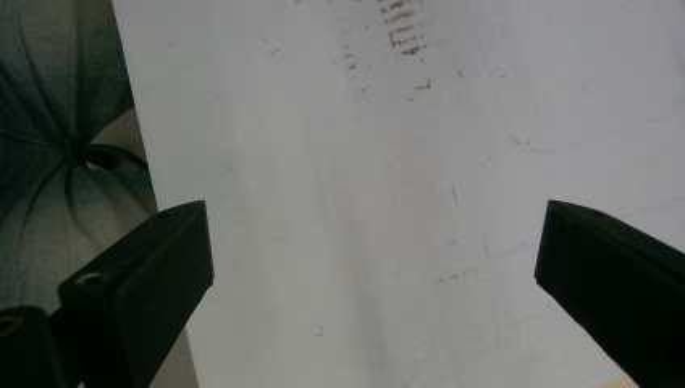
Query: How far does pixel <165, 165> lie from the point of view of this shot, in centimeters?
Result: 28.6 cm.
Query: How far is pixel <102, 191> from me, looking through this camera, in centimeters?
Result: 41.5 cm.
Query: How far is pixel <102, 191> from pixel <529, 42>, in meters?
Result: 0.484 m.
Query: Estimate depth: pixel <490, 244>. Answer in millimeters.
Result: 295 mm.
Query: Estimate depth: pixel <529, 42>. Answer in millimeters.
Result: 315 mm.
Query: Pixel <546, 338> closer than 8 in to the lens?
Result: No.
